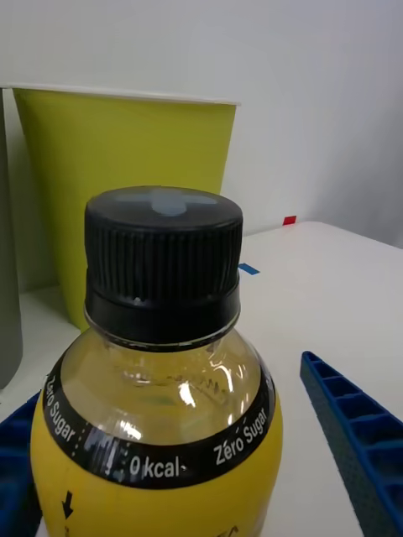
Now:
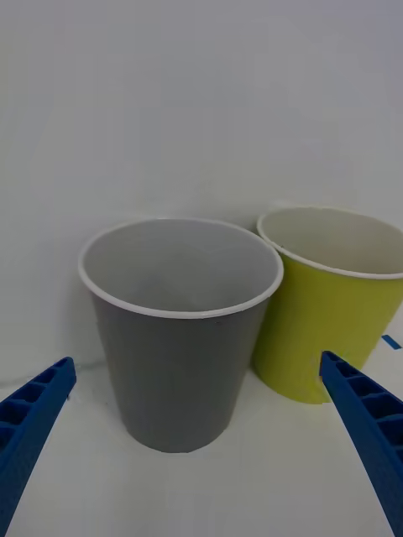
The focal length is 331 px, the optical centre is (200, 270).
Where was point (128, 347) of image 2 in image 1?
out of view
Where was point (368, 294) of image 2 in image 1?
[155, 133]
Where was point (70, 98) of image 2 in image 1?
out of view
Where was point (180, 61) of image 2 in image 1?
out of view
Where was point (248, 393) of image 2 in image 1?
[53, 346]
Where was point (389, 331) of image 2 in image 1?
[248, 261]
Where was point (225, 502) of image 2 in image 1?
out of view
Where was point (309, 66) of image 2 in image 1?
out of view
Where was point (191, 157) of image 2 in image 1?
out of view
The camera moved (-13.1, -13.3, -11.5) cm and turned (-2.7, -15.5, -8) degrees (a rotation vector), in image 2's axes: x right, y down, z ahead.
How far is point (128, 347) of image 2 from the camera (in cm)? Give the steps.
In image 1: out of view, so can't triangulate
Depth by eye: about 29.9 cm
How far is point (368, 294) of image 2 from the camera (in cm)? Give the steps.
In image 1: (155, 133)
Lens distortion: small
Corrected for the turn = (155, 133) rotated by (2.7, 15.5, 8) degrees = (266, 114)
Shift in y = 114 - 294 = -180 px
Pixels from centre = 114 - 270 = -156 px
Depth = (focal length * move down - pixels from centre * move ahead) / shift = (331 * (-13.3) - (-156) * (-11.5)) / (-180) = (-4402.3 - 1794) / (-180) = -6196.3 / (-180) = 34.4 cm
